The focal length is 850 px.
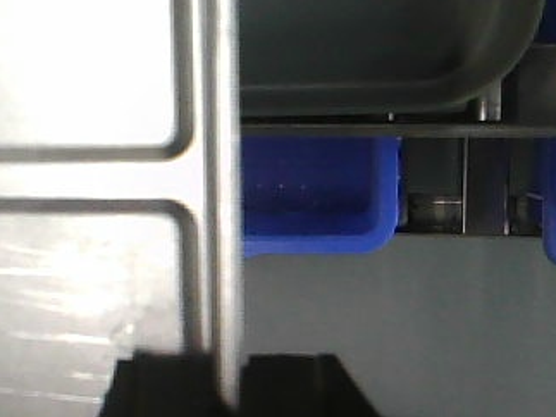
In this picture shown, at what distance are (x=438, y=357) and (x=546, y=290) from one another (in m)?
0.140

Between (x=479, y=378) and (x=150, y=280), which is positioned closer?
(x=150, y=280)

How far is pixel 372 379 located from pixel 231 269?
2.997 feet

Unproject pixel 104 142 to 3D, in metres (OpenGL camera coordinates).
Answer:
(-0.029, 0.011, -0.141)

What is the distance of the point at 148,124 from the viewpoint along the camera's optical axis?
0.138m

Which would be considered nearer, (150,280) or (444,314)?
(150,280)

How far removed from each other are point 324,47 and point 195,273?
159 mm

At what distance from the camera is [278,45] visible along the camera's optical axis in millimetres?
281

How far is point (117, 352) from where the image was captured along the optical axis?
0.144 meters

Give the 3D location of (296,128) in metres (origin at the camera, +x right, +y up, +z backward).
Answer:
(0.006, 0.026, -0.273)

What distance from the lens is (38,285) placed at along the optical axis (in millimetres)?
146

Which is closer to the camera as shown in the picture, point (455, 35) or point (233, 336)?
point (233, 336)

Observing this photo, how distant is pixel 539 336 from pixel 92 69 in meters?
0.892

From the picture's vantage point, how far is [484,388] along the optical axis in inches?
37.82

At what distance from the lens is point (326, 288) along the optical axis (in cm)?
106.3

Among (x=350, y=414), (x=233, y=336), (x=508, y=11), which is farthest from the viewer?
(x=508, y=11)

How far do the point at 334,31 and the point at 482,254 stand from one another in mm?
745

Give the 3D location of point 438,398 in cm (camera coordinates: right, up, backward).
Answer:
(17.5, -20.9, -96.8)

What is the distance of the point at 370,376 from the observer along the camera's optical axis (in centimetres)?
102.5

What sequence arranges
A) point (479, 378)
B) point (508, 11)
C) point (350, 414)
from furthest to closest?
point (479, 378), point (508, 11), point (350, 414)

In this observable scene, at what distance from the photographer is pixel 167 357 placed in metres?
0.115

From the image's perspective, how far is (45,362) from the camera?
14.8 centimetres

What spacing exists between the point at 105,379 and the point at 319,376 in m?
0.052
